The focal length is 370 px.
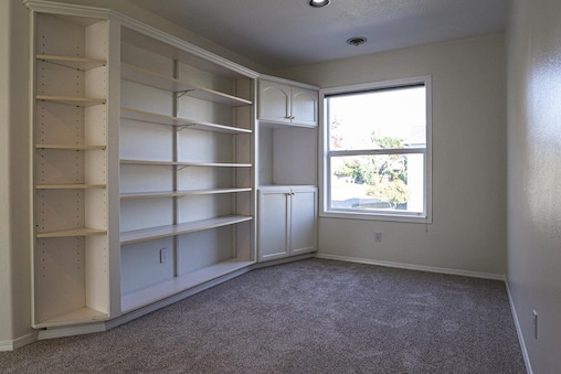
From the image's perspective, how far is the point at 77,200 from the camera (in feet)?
8.66

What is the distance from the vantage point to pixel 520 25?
97.9 inches

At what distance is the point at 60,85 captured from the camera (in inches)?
99.4

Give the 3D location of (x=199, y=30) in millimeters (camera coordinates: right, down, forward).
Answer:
(-839, -1617, 3708)

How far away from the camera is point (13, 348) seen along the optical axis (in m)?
2.29

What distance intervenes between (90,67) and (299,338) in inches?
96.3

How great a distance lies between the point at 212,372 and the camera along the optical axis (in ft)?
6.86

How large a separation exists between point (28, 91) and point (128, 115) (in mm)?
719

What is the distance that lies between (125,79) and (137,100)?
200mm

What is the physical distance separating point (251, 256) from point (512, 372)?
2.64 m

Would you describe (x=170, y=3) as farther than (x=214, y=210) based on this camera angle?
No

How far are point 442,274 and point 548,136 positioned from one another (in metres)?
2.96

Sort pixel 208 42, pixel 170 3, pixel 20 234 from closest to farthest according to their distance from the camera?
1. pixel 20 234
2. pixel 170 3
3. pixel 208 42

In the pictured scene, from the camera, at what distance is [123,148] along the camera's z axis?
3019mm

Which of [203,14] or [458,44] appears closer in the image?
[203,14]

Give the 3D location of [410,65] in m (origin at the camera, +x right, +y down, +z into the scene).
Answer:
(1.51, -1.43, 4.38)

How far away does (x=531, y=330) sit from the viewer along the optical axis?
6.90ft

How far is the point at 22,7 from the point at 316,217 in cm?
378

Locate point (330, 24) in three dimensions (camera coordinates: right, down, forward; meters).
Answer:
(0.49, -1.61, 3.64)

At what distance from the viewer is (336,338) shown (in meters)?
2.56

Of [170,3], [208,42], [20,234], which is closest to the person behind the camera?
[20,234]

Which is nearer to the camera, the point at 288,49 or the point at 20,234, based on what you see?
the point at 20,234

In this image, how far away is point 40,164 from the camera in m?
2.43
